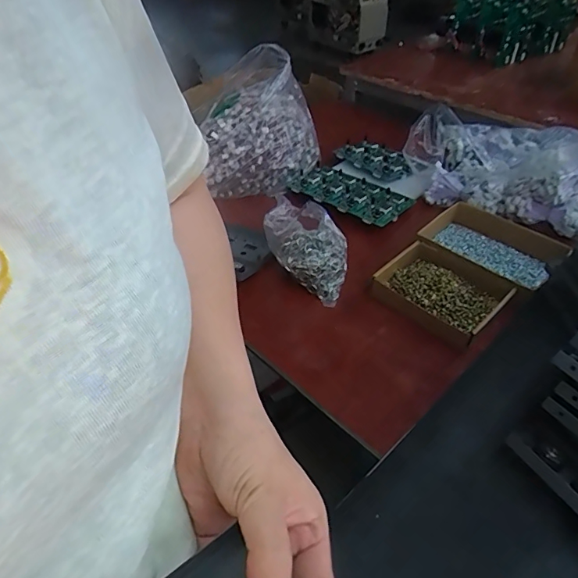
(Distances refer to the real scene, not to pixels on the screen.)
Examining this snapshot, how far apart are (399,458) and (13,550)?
1.325ft

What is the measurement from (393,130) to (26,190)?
115.2 centimetres

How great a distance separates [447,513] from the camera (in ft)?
1.451

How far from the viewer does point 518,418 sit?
19.21 inches

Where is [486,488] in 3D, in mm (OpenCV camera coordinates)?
(190, 193, 447)

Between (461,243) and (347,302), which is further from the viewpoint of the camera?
(461,243)

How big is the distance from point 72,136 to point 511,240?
799 mm

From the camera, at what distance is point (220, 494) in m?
0.235

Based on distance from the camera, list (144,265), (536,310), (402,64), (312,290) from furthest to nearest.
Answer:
1. (402,64)
2. (312,290)
3. (536,310)
4. (144,265)

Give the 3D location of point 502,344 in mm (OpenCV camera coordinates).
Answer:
(288, 74, 623)

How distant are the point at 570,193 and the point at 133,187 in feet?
2.855

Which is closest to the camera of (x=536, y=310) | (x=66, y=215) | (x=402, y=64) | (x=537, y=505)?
(x=66, y=215)

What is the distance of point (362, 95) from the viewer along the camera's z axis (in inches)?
50.34

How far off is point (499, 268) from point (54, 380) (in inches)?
30.00

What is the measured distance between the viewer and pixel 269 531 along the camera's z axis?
0.697ft

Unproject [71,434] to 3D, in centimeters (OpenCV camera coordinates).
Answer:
(-7.8, 5.2, 16.3)

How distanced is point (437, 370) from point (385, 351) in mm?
74

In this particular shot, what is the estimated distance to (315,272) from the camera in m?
0.723

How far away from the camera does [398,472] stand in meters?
0.478

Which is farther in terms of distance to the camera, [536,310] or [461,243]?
[461,243]

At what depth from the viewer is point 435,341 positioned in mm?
668

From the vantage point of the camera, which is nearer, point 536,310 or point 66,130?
point 66,130

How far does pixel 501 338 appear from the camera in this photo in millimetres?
644
